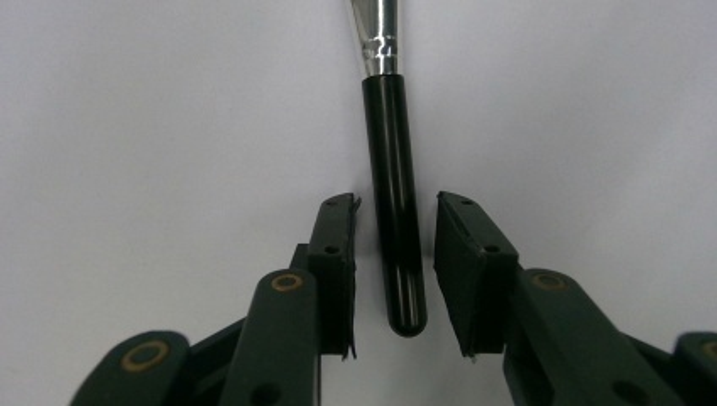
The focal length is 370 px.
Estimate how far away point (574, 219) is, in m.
0.107
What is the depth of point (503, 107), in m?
0.106
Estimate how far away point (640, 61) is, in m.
0.101
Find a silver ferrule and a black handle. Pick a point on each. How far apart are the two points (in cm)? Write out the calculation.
Silver ferrule: at (379, 44), depth ≈ 10.0 cm
Black handle: at (384, 93), depth ≈ 10.0 cm
Offset across the image ≈ 1.4 cm
Depth offset = 10.0 − 10.0 = 0.0 cm
Straight-line distance = √(offset across the image² + depth offset²) = √(1.4² + 0.0²) = 1.4 cm
